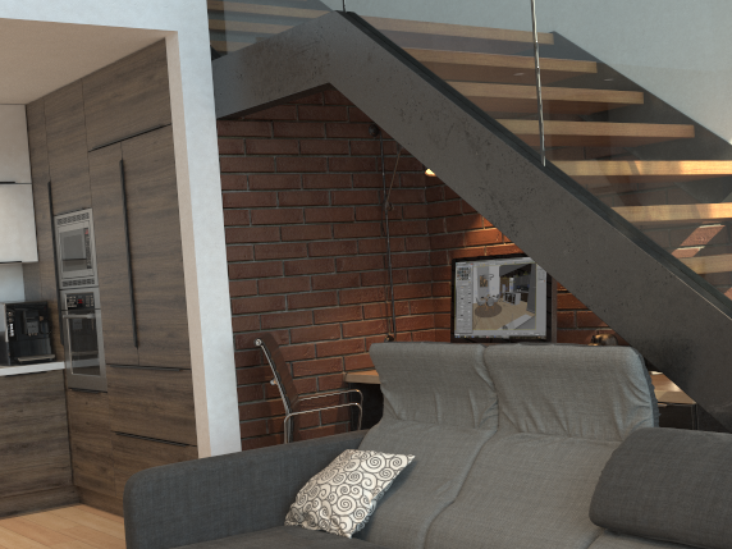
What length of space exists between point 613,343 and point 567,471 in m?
1.64

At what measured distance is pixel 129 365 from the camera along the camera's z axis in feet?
19.6

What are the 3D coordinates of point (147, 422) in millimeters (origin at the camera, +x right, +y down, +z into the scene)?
(-1109, 756, 5796)

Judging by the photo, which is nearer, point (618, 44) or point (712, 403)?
point (712, 403)

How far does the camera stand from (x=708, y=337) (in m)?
3.08

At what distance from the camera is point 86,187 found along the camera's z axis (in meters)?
6.25

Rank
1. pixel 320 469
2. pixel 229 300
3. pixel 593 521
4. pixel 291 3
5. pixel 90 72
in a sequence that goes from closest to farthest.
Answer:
1. pixel 593 521
2. pixel 320 469
3. pixel 291 3
4. pixel 229 300
5. pixel 90 72

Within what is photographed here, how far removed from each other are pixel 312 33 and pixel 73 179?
7.62 feet

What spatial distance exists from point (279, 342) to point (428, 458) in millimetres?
1832

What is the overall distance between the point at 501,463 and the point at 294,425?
1679mm

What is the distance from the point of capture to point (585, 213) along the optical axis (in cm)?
343

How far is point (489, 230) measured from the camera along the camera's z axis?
561 cm

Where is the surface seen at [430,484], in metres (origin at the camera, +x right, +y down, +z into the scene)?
(0.21, 0.68, 3.68)

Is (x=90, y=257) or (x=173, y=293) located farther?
(x=90, y=257)

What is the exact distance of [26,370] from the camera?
659 cm

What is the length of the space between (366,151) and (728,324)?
3.05 metres

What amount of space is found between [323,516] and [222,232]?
196 centimetres

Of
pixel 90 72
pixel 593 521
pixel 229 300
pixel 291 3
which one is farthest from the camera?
pixel 90 72

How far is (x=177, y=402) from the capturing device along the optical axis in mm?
5496

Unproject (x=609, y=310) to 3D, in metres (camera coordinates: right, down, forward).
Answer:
(0.73, 0.11, 3.37)

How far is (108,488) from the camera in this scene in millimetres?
6292

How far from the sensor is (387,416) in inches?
164

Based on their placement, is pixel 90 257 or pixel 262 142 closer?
pixel 262 142
